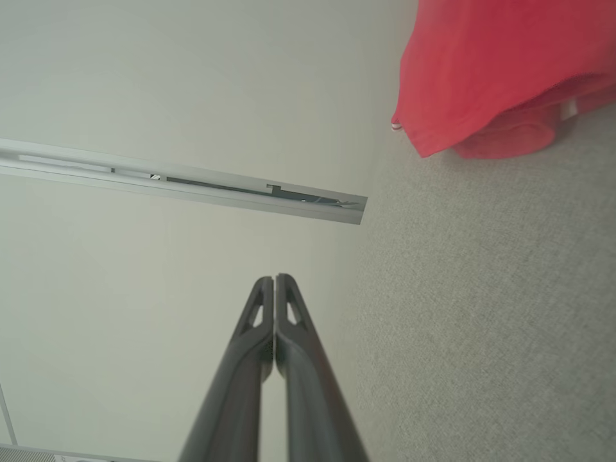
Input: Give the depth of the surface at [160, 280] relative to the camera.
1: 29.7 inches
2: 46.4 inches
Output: 1
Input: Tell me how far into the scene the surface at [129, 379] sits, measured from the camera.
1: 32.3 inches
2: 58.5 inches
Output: 1
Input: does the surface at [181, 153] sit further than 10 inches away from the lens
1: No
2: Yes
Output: 2
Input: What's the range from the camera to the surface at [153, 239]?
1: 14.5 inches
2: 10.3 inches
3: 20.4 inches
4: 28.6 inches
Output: 4
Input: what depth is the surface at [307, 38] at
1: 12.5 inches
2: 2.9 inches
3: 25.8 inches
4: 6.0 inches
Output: 3
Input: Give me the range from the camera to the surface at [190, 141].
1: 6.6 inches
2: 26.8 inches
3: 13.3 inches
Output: 2
